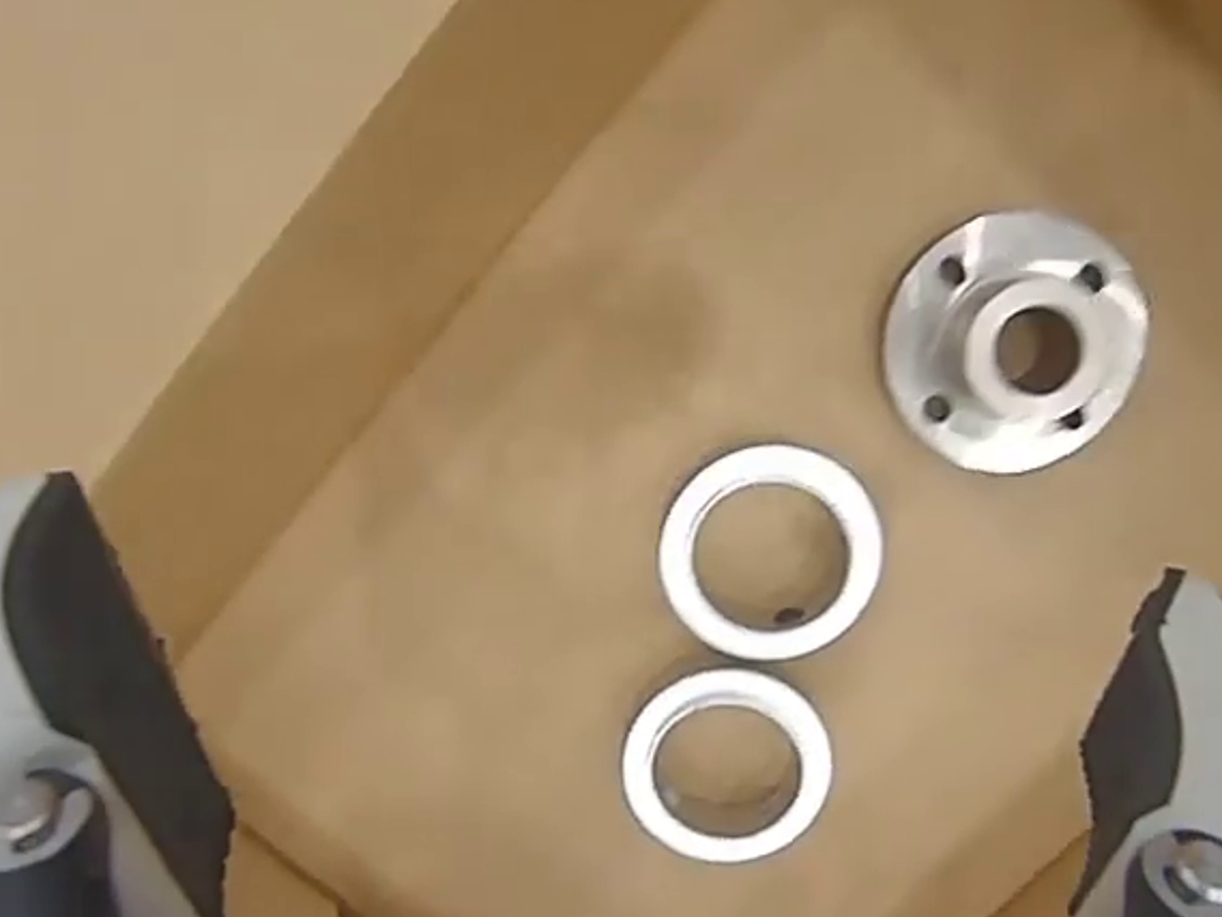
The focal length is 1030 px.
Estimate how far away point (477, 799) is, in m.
0.262
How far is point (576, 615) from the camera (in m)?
0.250
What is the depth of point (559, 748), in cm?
25.8
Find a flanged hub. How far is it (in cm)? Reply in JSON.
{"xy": [978, 391], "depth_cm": 21.1}
